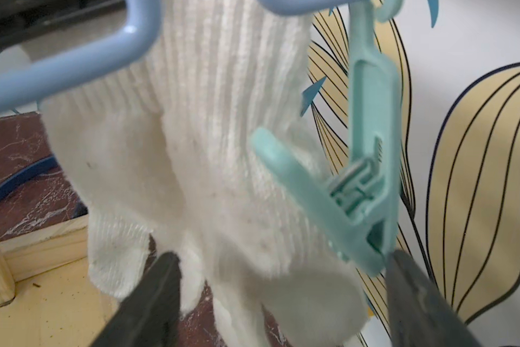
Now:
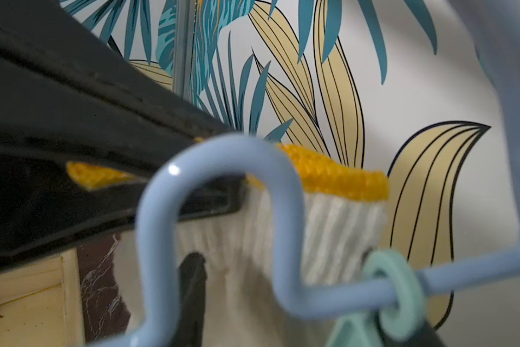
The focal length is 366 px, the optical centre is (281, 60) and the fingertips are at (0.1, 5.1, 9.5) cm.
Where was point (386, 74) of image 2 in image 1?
[438, 14]
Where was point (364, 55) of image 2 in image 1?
out of view
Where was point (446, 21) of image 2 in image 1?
out of view
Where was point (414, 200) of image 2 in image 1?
[476, 152]
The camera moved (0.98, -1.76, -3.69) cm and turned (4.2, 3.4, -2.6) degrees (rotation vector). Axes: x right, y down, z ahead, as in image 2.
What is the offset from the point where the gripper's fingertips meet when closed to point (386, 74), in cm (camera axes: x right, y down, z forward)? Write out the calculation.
In image 1: (438, 14)
Lens distortion: small
With the camera's turn undone = (438, 14) rotated by (-4.2, -3.4, 2.6) degrees = (413, 48)
Shift in x = 413 − 386 = 27 px
Pixels from centre = 413 − 281 = 132 px
Depth = (focal length × move right − pixels from centre × move ahead) / shift = (366 × 0.98 − 132 × (-3.69)) / 27 = (358.68 − (-487.08)) / 27 = 845.76 / 27 = 31.3 cm
Right of the camera = (x − centre x) × depth / focal length = (386 − 281) × 31.3 / 366 = 9.0 cm
Down from the camera = (y − centre y) × depth / focal length = (74 − 60) × 31.3 / 366 = 1.2 cm
From the fingertips = (right, down, depth) − fingertips = (9.0, 1.2, 31.3) − (0.1, 5.1, 9.5) = (8.9, -3.9, 21.8) cm
Between the fingers? no
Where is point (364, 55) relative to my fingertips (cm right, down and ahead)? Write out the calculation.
In image 1: out of view, so can't triangulate
Depth ≈ 33.9 cm
Right of the camera = (x − centre x) × depth / focal length = (364 − 281) × 33.9 / 366 = 7.7 cm
Down from the camera = (y − centre y) × depth / focal length = (55 − 60) × 33.9 / 366 = -0.5 cm
From the fingertips = (right, down, depth) − fingertips = (7.7, -0.5, 33.9) − (0.1, 5.1, 9.5) = (7.6, -5.6, 24.4) cm
Between the fingers? no
